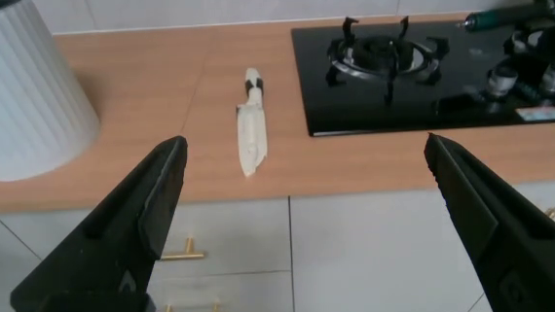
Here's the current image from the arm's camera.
Q: Could you estimate how far the spot at pixel column 181, row 104 is from the camera?
A. 31.7 cm
B. 83.3 cm
C. 51.4 cm
D. 19.5 cm
A: C
Q: What's the spatial distance between the spot at pixel column 114, row 149 and the spot at pixel column 499, row 68?
A. 32.1 cm
B. 17.3 cm
C. 59.7 cm
A: C
Q: Need depth of the spot at pixel column 114, row 149 from the camera.
A. 24.2 cm
B. 44.5 cm
A: B
Q: Let me know whether the spot at pixel column 497, row 19 is farther from the camera than 70 cm.
A. No
B. Yes
A: A
Q: From the camera, how far is the spot at pixel column 499, row 68?
A. 49.2 cm
B. 89.7 cm
C. 163.6 cm
A: A
Q: I want to know how far the spot at pixel column 181, row 104 is from the spot at pixel column 497, row 19.
A. 110.7 cm
B. 488.2 cm
C. 232.5 cm
D. 52.7 cm
A: D
